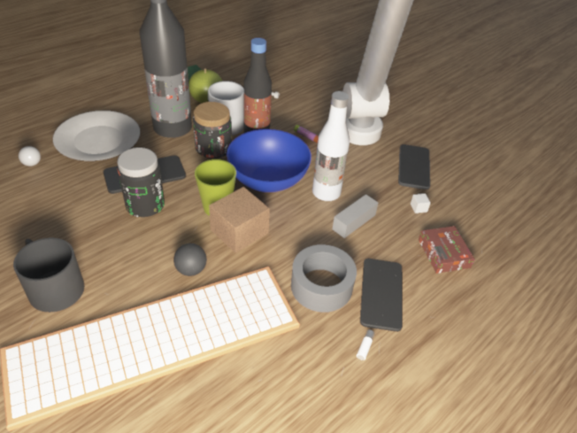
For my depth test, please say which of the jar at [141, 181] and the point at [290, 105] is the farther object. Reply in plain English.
I think the point at [290, 105].

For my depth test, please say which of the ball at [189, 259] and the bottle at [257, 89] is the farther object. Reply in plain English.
I think the bottle.

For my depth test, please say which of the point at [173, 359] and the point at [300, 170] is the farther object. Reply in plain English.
I think the point at [300, 170].

